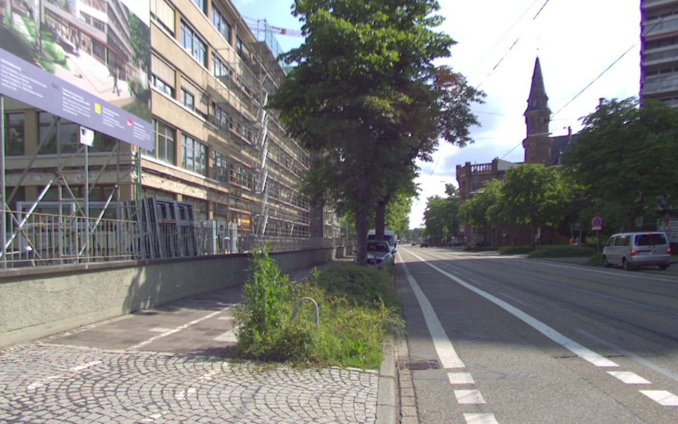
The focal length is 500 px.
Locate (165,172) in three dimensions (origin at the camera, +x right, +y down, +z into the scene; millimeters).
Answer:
(-10755, -2373, 30457)

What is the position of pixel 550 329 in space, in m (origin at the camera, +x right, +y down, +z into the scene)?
(3.33, 1.82, 8.12)

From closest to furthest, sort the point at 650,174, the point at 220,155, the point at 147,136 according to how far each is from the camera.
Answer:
the point at 147,136, the point at 650,174, the point at 220,155

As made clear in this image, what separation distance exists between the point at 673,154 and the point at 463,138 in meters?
14.8

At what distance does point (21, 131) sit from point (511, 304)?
35.4m

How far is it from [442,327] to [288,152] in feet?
198

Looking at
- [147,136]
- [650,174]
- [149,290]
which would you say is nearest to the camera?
[149,290]

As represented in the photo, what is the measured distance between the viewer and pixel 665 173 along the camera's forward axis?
35.1m

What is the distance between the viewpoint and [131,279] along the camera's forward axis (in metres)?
9.08

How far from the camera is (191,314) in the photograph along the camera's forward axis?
897 centimetres

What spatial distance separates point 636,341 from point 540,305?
3972 millimetres

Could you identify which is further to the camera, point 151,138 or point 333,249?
point 333,249

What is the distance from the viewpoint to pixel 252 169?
164ft

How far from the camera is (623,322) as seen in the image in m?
8.52

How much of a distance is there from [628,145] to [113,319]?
1343 inches

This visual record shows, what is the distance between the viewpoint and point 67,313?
23.5ft

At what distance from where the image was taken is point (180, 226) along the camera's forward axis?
555 inches

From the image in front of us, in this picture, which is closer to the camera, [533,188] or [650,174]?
[650,174]

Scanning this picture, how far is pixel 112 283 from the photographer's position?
8.44 metres

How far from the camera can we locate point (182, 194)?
3298 cm

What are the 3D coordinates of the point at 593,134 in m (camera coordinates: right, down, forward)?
(17.15, -5.01, 35.67)

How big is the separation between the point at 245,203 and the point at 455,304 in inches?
1493
